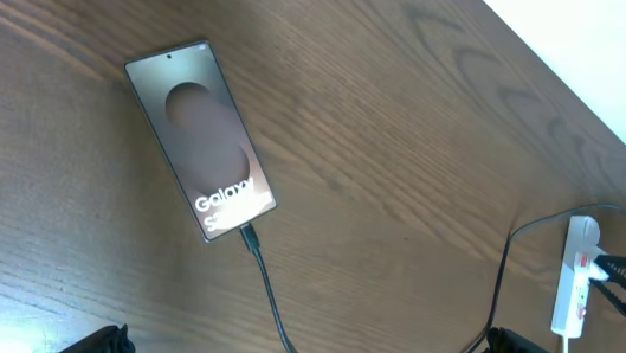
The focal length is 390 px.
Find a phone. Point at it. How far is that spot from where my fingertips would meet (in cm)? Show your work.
Where the fingertips would meet: at (313, 350), depth ≈ 9.5 cm
Phone: at (178, 82), depth ≈ 32.6 cm
Ahead = object depth − fingertip depth = 32.6 − 9.5 = 23.1 cm
Right of the fingertips ≈ -11.8 cm
Down from the fingertips ≈ -14.6 cm
Distance = √(ahead² + right² + down²) = √(23.1² + (-11.8)² + (-14.6)²) = 29.8 cm
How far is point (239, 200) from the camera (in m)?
0.356
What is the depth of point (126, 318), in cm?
31.4
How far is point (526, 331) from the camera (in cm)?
60.8
